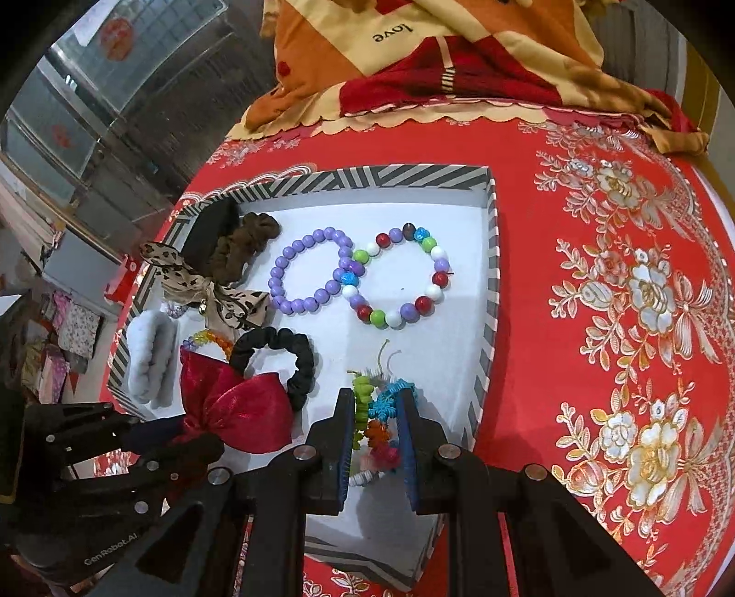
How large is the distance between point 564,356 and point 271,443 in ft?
0.545

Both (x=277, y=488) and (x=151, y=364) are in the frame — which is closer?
(x=277, y=488)

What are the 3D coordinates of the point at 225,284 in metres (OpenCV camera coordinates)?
(-0.116, -0.033, 0.204)

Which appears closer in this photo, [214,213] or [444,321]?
[444,321]

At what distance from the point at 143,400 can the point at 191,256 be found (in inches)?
5.44

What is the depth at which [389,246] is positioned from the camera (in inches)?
7.29

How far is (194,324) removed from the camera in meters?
0.223

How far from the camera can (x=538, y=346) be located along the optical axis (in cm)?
13.7

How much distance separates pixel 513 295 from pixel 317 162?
9.33 inches

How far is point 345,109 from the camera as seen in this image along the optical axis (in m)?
0.280

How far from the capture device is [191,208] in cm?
26.1

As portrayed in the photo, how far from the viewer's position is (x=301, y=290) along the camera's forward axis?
0.637ft

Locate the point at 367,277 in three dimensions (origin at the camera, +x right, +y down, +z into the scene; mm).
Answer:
(-2, -31, 181)

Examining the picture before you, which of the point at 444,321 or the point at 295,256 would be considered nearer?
the point at 444,321

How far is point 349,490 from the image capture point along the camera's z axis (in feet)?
0.445

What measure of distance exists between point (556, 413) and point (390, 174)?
0.588 feet

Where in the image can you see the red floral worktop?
[619,298]

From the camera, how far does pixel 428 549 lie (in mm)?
86
